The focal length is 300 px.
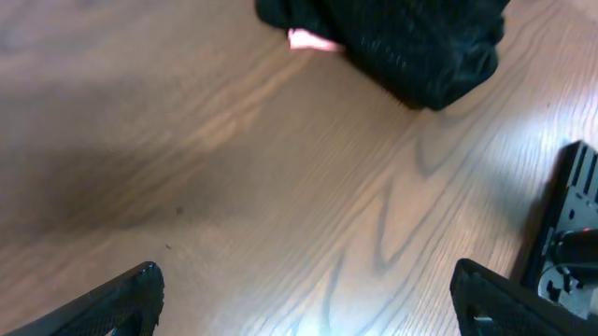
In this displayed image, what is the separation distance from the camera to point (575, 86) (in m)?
0.538

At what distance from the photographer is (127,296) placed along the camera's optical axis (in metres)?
0.077

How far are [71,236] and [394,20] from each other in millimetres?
420

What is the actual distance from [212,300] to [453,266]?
0.278 metres

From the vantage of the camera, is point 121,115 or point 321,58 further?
point 321,58

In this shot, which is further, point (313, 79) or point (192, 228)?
point (313, 79)

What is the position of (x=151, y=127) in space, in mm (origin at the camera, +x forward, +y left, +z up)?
(333, 164, 45)

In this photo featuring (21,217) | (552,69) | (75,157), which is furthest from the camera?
(552,69)

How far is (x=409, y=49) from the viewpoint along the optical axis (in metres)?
0.378

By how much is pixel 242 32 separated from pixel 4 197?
0.314 m

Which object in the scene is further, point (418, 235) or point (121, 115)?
point (418, 235)

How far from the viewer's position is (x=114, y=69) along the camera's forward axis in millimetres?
345

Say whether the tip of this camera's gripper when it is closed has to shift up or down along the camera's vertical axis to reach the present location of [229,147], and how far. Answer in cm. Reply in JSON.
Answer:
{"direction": "up", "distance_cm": 5.7}

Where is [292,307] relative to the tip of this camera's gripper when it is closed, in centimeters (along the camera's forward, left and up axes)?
(20.9, 0.7, -10.7)

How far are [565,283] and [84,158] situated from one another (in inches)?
22.29

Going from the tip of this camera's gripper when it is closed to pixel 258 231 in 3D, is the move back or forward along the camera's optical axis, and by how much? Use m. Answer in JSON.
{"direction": "forward", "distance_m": 0.227}

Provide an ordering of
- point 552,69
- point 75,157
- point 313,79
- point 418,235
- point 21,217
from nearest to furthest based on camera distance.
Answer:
1. point 21,217
2. point 75,157
3. point 418,235
4. point 313,79
5. point 552,69

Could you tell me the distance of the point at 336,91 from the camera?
0.408m

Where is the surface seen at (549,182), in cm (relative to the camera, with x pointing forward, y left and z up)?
(44.6, -36.9, -2.1)

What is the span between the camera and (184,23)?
0.388 metres

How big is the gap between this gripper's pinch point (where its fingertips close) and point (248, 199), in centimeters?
24.3

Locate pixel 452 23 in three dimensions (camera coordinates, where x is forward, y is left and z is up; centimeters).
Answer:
(37.6, -18.9, 18.1)

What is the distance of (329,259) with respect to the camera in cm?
33.0

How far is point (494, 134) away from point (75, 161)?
0.541 meters

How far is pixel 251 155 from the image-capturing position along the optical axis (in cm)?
34.9

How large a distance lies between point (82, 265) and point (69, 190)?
2.91 inches

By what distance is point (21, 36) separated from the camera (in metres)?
0.333
